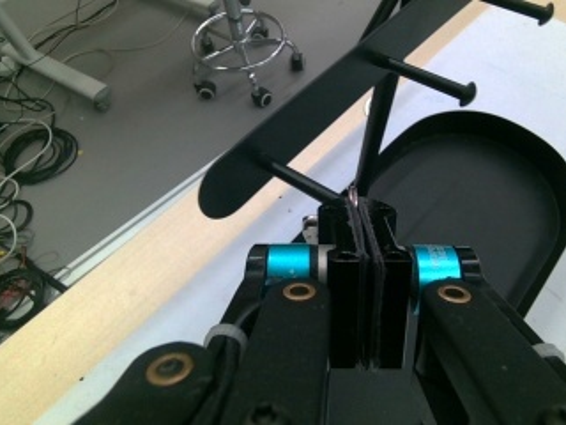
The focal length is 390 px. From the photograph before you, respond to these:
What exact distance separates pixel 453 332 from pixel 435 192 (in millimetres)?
286

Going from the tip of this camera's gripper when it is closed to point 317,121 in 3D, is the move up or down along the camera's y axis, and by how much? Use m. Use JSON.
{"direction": "up", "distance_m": 0.041}

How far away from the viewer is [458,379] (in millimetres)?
56

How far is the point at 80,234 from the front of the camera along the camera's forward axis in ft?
3.758

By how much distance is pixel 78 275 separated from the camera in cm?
107.2

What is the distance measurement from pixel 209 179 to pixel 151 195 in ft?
3.708

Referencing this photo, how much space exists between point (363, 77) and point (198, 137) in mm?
1191

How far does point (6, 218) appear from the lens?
3.863 ft

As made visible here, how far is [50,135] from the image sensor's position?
4.361ft

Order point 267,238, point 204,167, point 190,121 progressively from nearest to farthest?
point 267,238, point 204,167, point 190,121

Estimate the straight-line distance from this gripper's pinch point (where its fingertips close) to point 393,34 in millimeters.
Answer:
92

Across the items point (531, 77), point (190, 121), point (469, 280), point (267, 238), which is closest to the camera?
point (469, 280)

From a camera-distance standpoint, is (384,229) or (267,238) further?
(267,238)

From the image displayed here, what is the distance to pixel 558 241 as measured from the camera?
28.8cm

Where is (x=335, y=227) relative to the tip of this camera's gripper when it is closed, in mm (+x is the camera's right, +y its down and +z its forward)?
(-6, -4, -16)

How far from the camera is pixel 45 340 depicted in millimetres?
314

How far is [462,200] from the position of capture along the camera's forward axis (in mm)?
316

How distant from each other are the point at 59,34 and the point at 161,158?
2.757 ft

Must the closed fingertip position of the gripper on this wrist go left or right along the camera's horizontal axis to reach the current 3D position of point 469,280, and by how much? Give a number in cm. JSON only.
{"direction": "right", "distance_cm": 2.0}

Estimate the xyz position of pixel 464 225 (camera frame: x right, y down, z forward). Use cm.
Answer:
(15.0, 1.1, 30.5)

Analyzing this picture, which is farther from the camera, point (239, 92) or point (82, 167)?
point (239, 92)

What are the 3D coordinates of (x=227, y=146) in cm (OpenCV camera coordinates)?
(-17.6, -21.3, 125.6)

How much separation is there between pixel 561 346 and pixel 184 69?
1.469 meters

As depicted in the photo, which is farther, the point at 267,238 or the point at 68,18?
the point at 68,18

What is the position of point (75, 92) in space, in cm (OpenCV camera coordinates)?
(-74.0, -42.9, 143.9)

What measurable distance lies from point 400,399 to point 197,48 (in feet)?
4.715

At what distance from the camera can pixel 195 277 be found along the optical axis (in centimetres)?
30.8
